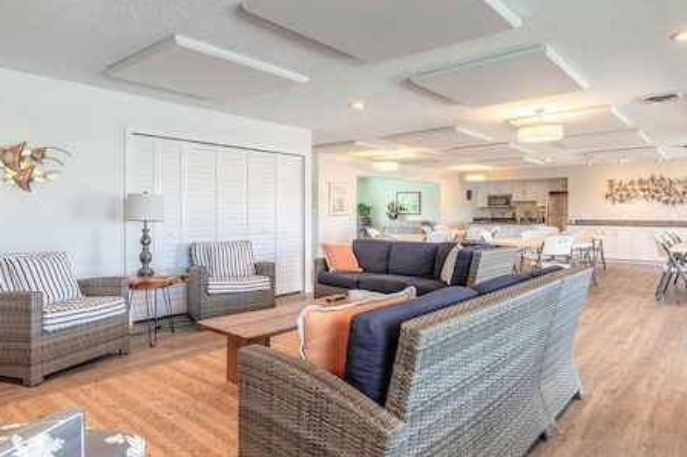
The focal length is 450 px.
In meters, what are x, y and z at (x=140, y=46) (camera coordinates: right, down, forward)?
(-1.43, -1.31, 3.30)

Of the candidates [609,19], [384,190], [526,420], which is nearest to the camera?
[526,420]

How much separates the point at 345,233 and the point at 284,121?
4058 mm

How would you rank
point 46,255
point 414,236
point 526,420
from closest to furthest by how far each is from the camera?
point 526,420
point 46,255
point 414,236

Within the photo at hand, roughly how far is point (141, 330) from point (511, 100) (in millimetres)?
4287

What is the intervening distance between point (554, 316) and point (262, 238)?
14.4 ft

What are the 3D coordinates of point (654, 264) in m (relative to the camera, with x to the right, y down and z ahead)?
(6.61, 0.76, 8.94)

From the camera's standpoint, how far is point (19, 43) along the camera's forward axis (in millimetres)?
3338

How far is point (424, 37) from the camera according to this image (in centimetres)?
266

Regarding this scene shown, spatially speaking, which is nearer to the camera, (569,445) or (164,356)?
(569,445)

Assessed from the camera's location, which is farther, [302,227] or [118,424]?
[302,227]

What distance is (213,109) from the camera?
5.35 m

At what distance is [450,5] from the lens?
224 centimetres

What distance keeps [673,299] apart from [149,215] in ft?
21.0

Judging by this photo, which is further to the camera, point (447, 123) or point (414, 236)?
point (414, 236)

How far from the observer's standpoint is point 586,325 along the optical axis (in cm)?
449

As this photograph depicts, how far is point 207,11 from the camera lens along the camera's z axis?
2643 millimetres

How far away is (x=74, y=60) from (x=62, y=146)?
100cm

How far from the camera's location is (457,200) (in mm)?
12940

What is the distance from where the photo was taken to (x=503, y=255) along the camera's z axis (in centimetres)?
483

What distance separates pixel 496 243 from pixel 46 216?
567cm

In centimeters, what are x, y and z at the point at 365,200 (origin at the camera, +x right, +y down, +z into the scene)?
(68, -82, 1266)

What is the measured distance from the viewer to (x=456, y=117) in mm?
5207
